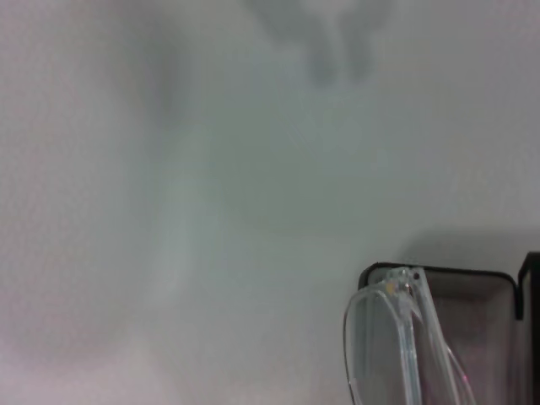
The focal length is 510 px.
Input: How far does point (127,329) sit from point (348,356), in cm? Answer in a sentence.
Output: Measured in 3D, the distance from point (348,356) to point (127,329) is 10.2 cm.
Input: How long would a straight line from point (518,180) to point (33,296) be, in cm? Answer in a sentence.
Output: Point (518,180) and point (33,296) are 24.2 cm apart.
Input: Can you tell how far point (205,288) is from the camera, in cm? Answer in a sentence.
Output: The camera is separated from point (205,288) by 24.1 cm.
Input: depth from camera for point (127,329)
(in cm) Answer in a sentence.
Output: Point (127,329) is at a depth of 23.5 cm.
Input: What's the depth of point (518,180) in this frame, in cm? Answer in a sentence.
Output: Point (518,180) sits 26.4 cm from the camera.
Input: Give me the range from the camera to point (33,296). (in cm) Answer in a sentence.
Output: The photo places point (33,296) at a depth of 23.4 cm.
